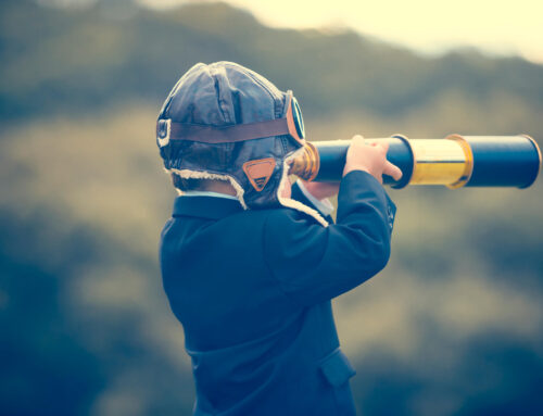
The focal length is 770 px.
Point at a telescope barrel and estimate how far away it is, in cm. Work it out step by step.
Pixel: (436, 161)
Edges: (294, 161), (540, 161)
Apparent span = 540 - 294 = 246 px
Actual span: about 38.8 cm
Distance from the camera = focal length * actual span / apparent span = 770 * 38.8 / 246 = 121.4 cm
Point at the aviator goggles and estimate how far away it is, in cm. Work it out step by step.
Pixel: (236, 130)
Edges: (156, 136), (303, 123)
Apparent span = sqrt((303 - 156)^2 + (136 - 123)^2) = 148 px
Actual span: about 19.5 cm
Distance from the camera = focal length * actual span / apparent span = 770 * 19.5 / 148 = 101.5 cm
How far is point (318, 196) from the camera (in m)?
1.25
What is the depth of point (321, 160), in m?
1.17
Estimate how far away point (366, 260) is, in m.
0.99
